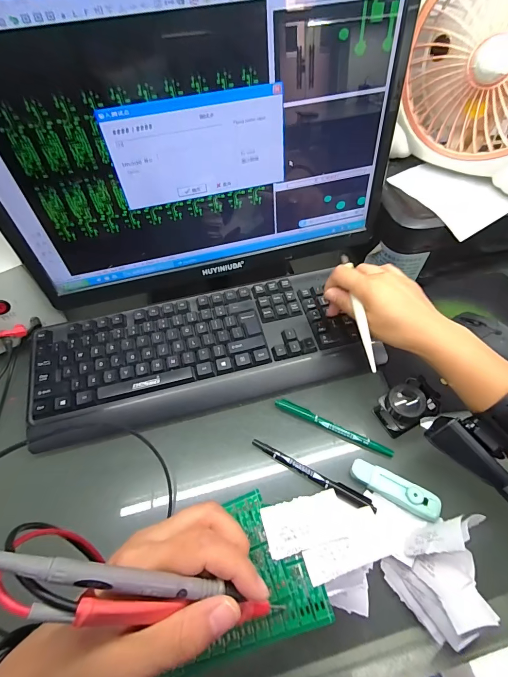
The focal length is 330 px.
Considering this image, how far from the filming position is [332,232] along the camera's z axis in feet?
1.461

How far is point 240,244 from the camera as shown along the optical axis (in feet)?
1.407

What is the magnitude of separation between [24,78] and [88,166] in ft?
1.206

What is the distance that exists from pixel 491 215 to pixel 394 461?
32.8cm

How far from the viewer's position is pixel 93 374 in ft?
1.294

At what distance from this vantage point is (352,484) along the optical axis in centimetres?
34.3

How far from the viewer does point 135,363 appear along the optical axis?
0.400m

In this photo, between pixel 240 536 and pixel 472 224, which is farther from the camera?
pixel 472 224

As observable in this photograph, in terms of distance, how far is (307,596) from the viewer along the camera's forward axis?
21.0cm

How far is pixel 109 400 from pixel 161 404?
60 mm

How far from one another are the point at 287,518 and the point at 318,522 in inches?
0.86

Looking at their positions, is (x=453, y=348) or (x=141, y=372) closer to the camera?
(x=453, y=348)

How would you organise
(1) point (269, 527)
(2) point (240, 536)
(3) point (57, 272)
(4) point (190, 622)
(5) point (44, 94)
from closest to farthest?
(4) point (190, 622), (2) point (240, 536), (1) point (269, 527), (3) point (57, 272), (5) point (44, 94)

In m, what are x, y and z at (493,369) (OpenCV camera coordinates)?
(0.212, 0.028, 0.289)

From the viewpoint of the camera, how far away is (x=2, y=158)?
0.296m

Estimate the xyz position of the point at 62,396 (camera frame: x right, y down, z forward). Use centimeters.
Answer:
(-22.2, 6.7, 37.9)

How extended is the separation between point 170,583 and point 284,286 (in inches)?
14.26

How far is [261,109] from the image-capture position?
12.73 inches

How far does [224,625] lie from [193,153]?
1.235 ft

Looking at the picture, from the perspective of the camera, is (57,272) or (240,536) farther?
(57,272)

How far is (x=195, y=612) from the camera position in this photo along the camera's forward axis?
166 mm

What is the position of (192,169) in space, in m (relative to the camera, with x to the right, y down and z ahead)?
(-0.065, -0.178, 0.343)

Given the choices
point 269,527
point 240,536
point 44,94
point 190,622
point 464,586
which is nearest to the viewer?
point 190,622
